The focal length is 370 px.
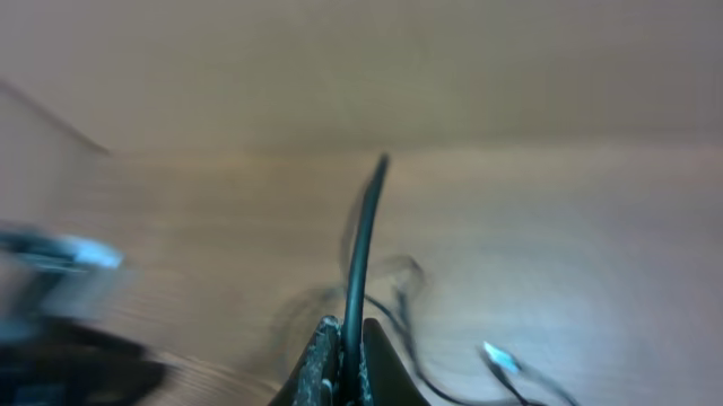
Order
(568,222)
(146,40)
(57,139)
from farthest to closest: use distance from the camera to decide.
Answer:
(57,139)
(146,40)
(568,222)

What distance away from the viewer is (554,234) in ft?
1.43

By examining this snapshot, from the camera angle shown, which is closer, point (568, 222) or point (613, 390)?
point (613, 390)

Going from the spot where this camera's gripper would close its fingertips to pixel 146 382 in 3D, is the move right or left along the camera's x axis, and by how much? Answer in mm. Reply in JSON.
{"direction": "left", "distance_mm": 151}

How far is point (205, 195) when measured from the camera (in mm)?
685

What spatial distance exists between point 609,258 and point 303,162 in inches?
18.08

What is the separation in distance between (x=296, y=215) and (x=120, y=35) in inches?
14.45

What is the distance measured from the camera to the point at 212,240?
62.1 centimetres

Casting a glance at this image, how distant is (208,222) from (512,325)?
1.666ft

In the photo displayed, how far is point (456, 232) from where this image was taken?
1.565 feet

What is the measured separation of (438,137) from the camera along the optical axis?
0.56 meters

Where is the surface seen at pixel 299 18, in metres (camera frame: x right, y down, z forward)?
(-0.069, -0.217, 0.432)

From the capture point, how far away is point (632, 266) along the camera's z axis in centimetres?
39.0

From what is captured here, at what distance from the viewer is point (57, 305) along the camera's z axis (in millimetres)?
206

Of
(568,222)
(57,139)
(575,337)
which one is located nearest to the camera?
(575,337)

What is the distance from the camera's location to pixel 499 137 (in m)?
0.52

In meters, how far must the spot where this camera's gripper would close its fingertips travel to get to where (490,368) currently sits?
0.36

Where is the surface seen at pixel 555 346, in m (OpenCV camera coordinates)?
(0.205, 0.152, 0.379)

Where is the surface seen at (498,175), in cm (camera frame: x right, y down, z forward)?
(19.0, -3.5, 49.6)

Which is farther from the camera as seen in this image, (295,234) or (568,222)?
(295,234)

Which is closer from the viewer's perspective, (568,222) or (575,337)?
(575,337)

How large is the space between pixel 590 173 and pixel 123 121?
82.7cm

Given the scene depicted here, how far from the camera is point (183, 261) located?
621 mm

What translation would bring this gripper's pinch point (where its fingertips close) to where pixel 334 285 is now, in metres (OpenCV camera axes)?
(-0.032, 0.081, 0.407)

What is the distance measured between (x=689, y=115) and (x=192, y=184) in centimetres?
76.9

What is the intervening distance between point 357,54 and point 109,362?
1.309 ft

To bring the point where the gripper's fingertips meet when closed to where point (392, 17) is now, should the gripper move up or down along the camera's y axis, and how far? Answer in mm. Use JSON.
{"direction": "up", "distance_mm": 239}
